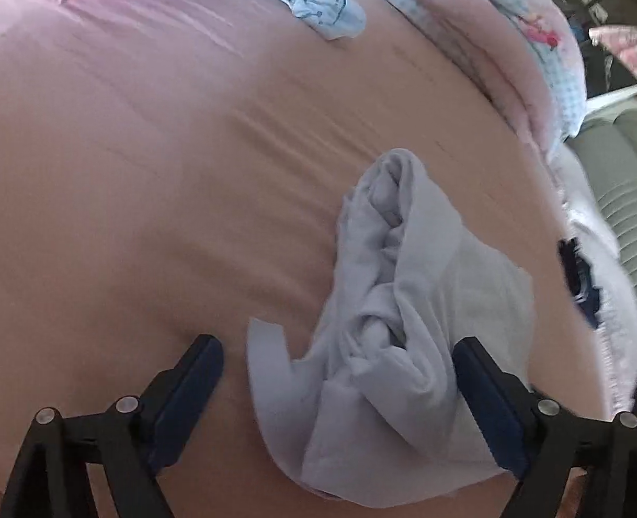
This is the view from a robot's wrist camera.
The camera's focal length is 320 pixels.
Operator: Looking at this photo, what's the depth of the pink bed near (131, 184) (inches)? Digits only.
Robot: 4.8
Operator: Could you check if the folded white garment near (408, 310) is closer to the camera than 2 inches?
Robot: No.
